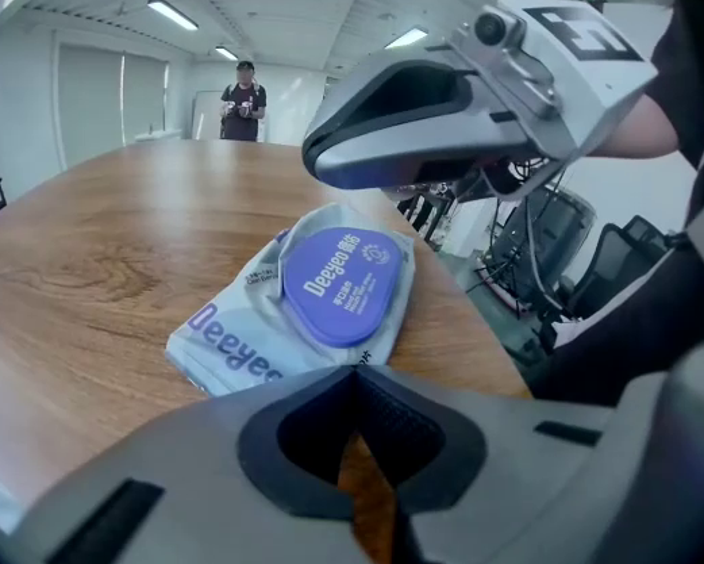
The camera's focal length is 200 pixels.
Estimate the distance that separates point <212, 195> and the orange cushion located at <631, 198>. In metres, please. No orange cushion visible.
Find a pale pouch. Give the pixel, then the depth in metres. <234, 346>, 0.109 meters
